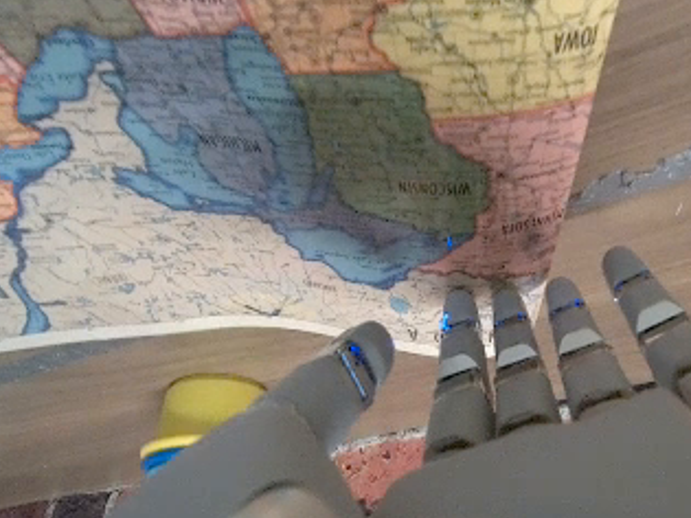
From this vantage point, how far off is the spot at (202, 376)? around 35.6 centimetres
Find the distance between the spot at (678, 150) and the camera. around 17.6 centimetres
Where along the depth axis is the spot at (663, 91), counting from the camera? around 15.6 centimetres
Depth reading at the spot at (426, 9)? around 12.5 centimetres
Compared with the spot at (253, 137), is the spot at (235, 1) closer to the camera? yes
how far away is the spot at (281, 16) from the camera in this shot around 13.6 centimetres
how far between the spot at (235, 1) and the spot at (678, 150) around 16.4 centimetres
